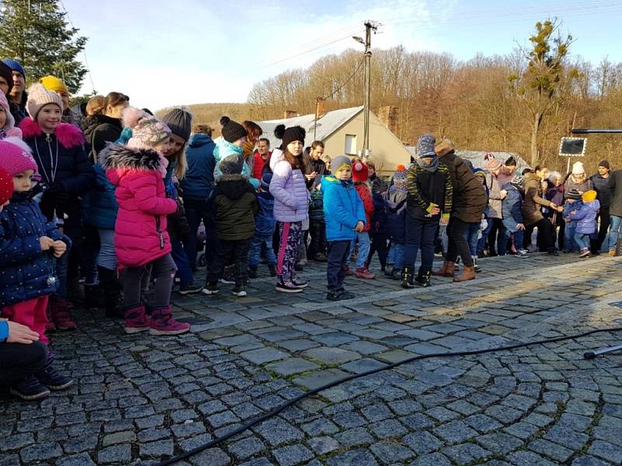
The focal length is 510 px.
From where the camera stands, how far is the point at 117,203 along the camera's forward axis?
496 centimetres

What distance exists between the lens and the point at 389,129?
144 ft

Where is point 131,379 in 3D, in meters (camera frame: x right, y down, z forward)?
(-1.22, 0.99, 3.45)

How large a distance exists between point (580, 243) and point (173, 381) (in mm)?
10366

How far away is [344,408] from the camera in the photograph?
2994 millimetres

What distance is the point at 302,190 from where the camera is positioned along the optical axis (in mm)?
6289

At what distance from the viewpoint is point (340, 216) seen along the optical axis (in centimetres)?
599

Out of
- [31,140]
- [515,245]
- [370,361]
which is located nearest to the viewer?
[370,361]

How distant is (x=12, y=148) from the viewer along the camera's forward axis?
3.12 m

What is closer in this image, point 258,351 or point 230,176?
point 258,351

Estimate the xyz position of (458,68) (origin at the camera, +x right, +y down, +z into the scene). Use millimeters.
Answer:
(17376, -19393, 59969)

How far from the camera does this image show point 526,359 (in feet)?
12.7

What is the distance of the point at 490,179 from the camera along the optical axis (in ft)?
31.8

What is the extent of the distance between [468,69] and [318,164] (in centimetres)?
5358

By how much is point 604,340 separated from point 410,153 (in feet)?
137

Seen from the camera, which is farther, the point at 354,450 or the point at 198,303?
the point at 198,303

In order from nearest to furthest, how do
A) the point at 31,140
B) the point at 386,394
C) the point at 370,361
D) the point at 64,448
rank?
the point at 64,448 → the point at 386,394 → the point at 370,361 → the point at 31,140

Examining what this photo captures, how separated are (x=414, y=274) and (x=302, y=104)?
4728cm

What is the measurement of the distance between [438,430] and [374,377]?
741 mm

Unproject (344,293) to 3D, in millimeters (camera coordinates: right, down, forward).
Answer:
(392, 724, 6031)

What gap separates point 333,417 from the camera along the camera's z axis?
289cm

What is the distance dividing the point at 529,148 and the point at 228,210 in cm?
3509

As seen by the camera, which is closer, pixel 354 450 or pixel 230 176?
pixel 354 450
